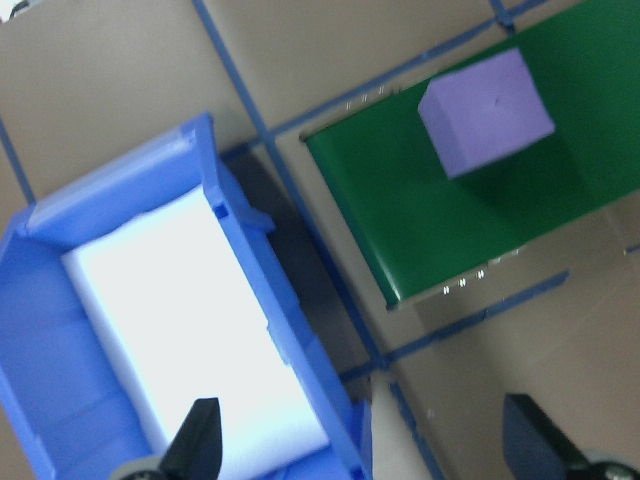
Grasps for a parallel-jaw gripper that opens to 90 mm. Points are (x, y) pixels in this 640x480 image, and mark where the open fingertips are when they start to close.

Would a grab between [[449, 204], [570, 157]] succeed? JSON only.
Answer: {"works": false, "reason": "misses"}

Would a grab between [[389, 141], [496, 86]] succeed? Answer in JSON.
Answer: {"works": false, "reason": "finger_hits_object"}

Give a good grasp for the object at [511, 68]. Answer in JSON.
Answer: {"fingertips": [[422, 144], [540, 92]]}

